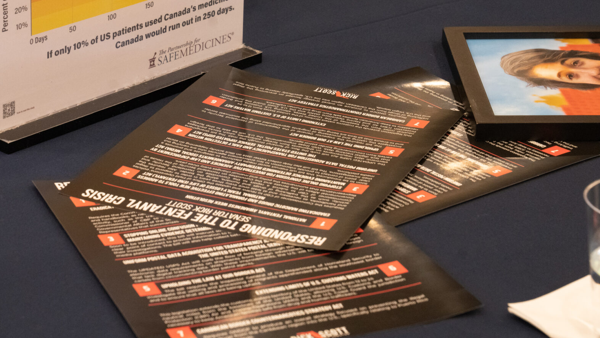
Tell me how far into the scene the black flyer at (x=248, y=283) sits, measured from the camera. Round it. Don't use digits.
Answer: eighty-six centimetres
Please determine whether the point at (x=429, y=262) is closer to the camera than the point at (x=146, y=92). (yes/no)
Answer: yes
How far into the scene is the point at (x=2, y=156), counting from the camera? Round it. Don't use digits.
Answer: ninety-nine centimetres
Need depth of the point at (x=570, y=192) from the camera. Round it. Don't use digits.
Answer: ninety-five centimetres
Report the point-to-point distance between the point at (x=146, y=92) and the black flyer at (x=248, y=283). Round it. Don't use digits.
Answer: twenty-four centimetres
